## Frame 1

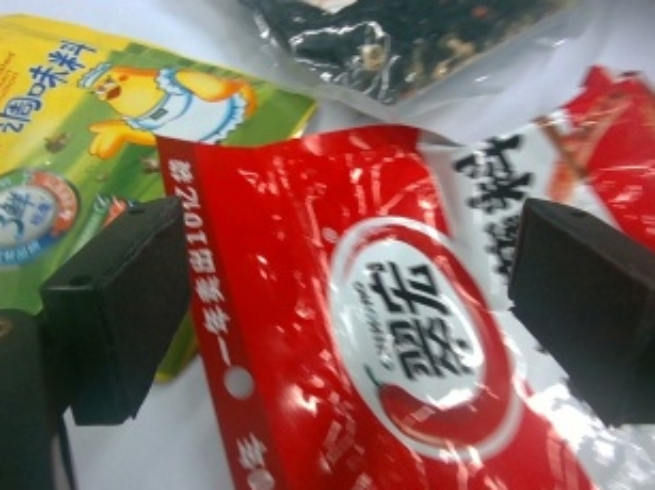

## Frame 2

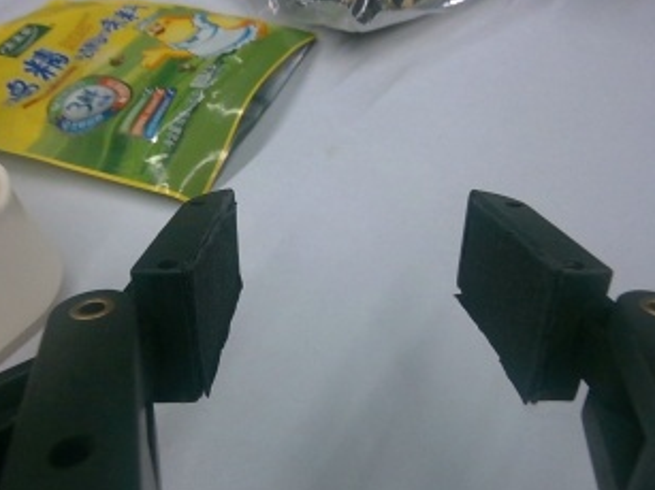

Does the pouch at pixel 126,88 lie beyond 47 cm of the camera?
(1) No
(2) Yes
(1)
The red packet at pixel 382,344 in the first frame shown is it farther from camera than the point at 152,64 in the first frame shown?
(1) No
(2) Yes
(1)
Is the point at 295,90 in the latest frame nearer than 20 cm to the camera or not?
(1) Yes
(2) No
(2)
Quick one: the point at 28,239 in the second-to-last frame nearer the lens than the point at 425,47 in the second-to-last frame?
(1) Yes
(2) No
(1)
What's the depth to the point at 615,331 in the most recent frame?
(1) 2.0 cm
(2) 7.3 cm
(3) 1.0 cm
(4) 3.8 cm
(2)
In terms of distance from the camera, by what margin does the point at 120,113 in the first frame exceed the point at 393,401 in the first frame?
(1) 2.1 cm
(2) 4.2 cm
(2)
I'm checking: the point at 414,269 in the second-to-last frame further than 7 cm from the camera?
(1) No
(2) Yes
(2)
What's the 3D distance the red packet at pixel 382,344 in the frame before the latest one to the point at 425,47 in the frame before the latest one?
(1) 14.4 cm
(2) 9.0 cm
(1)
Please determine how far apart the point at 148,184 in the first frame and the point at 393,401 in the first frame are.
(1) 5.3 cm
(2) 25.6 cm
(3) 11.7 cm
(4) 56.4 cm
(3)
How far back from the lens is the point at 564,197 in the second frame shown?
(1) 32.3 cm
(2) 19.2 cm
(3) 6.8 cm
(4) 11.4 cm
(2)
